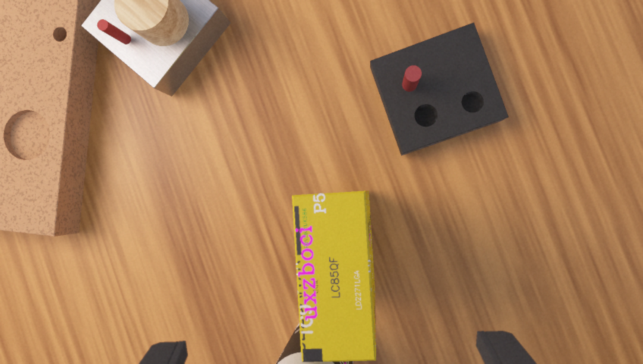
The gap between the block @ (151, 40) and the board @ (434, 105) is 4.4 inches.
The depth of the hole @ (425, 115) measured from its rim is 0.5 inches.
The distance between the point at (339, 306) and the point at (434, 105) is 6.7 inches.
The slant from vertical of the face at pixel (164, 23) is 1 degree.
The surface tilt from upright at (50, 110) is 90 degrees.
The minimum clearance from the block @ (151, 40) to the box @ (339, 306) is 5.4 inches.
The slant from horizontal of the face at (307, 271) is 0 degrees.
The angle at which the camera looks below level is 84 degrees.
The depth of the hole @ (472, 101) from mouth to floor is 0.4 inches.
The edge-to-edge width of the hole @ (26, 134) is 1.4 inches.
